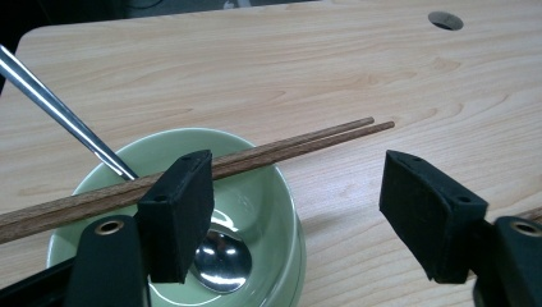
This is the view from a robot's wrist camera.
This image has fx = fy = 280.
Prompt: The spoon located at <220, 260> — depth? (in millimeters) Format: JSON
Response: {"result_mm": 167}

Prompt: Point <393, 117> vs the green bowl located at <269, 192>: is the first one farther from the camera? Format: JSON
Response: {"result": true}

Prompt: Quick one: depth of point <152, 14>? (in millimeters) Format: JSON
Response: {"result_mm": 1471}

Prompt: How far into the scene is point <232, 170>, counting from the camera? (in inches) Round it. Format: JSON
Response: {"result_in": 6}

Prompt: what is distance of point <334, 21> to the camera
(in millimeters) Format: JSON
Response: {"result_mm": 381}

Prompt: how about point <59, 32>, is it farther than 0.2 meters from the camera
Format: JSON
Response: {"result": true}

